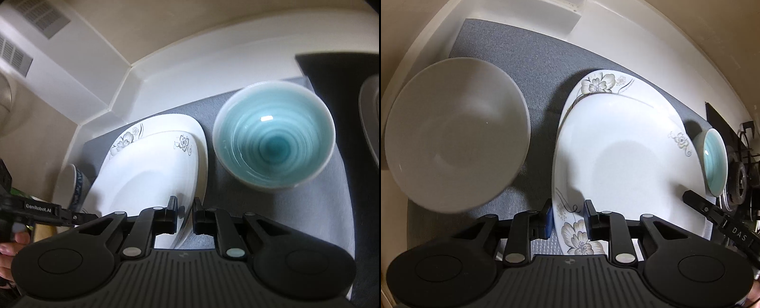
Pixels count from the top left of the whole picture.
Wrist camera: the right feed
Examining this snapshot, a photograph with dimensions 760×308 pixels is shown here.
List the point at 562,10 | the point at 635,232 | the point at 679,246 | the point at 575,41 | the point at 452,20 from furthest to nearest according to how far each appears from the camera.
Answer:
1. the point at 575,41
2. the point at 562,10
3. the point at 452,20
4. the point at 635,232
5. the point at 679,246

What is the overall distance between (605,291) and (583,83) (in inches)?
7.23

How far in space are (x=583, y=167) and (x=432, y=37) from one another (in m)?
0.21

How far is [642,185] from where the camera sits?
0.20m

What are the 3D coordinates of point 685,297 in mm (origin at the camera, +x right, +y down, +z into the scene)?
(33, 41, 34)

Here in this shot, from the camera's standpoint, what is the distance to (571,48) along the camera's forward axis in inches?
8.51

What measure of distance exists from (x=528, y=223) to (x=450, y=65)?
12.8cm

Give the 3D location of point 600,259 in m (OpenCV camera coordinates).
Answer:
(0.011, 0.038, 0.059)

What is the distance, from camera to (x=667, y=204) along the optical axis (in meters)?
0.21

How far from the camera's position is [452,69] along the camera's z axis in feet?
0.38

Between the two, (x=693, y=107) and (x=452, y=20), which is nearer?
(x=452, y=20)

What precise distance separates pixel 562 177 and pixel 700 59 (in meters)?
0.45

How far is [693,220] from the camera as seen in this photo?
0.20m

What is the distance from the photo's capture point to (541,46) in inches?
7.86

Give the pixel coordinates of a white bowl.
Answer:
[455,153]

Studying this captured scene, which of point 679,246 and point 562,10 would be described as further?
point 562,10

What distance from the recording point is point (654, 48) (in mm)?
308

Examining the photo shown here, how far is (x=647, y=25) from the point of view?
298 millimetres

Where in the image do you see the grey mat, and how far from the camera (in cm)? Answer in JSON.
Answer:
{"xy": [523, 57], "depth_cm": 18.9}
